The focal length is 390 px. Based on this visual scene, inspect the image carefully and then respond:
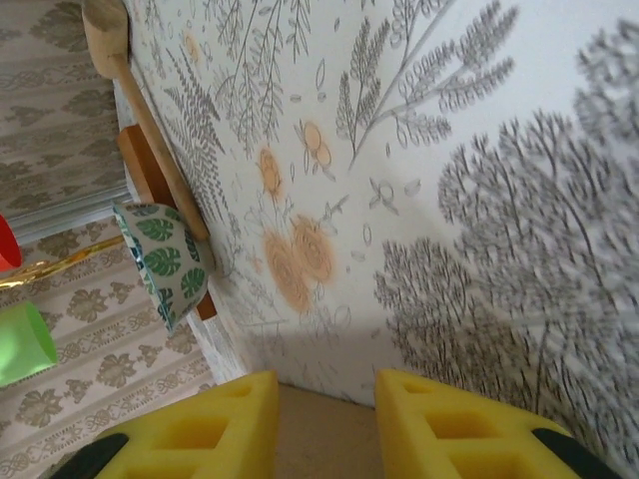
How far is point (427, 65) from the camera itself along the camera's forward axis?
82 millimetres

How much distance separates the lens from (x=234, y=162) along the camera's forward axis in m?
0.203

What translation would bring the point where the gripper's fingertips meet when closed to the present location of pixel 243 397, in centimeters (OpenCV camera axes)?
(-1.7, -0.5, -1.7)

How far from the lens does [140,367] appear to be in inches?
30.63

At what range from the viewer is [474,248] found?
91mm

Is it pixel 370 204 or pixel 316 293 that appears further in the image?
pixel 316 293

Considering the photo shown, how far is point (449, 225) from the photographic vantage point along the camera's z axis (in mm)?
95

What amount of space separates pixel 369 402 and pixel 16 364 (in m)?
0.429

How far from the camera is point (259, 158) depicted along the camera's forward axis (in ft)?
0.575

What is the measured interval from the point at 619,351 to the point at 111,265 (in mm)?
874

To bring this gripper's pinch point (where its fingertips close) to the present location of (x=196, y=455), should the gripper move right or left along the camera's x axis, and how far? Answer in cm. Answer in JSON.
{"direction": "left", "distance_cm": 2.0}

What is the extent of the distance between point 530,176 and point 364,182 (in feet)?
0.169

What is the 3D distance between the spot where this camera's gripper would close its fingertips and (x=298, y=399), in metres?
0.167

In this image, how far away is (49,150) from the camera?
0.551 m

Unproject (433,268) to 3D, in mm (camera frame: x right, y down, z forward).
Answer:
(30, 8, 106)

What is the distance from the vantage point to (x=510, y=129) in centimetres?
7.3

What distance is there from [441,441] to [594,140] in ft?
0.176

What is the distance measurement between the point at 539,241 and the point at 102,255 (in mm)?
869

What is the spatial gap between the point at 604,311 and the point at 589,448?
36 millimetres

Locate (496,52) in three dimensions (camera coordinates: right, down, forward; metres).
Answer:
(0.031, -0.033, 0.069)

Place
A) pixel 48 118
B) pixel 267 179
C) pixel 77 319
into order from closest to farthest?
pixel 267 179
pixel 48 118
pixel 77 319

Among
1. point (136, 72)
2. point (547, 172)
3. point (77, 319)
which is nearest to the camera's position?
point (547, 172)

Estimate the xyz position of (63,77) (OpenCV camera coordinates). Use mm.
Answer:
(-283, -177, 421)

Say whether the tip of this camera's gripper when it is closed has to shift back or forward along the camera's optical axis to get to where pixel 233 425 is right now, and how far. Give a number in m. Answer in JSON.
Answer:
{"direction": "back", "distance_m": 0.027}

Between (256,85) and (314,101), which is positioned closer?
(314,101)

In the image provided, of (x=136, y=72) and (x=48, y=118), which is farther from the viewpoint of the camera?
(x=48, y=118)

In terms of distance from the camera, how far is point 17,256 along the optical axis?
0.464m
